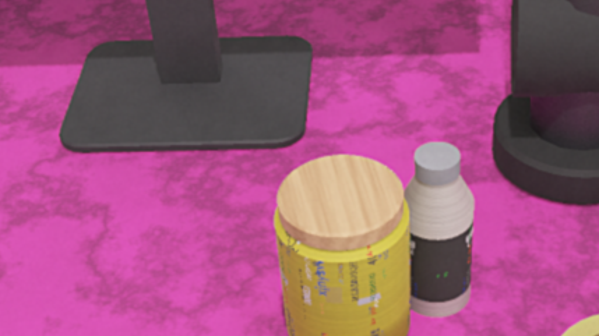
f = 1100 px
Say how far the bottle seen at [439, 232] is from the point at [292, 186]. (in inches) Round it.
4
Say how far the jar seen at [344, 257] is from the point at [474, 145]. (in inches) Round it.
11
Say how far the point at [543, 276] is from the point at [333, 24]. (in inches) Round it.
16
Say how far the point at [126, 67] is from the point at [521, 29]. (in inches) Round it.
16
